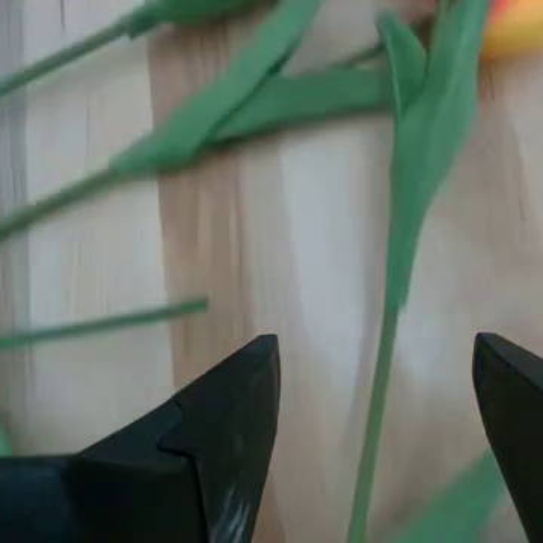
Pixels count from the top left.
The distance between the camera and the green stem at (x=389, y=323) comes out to 16 centimetres.
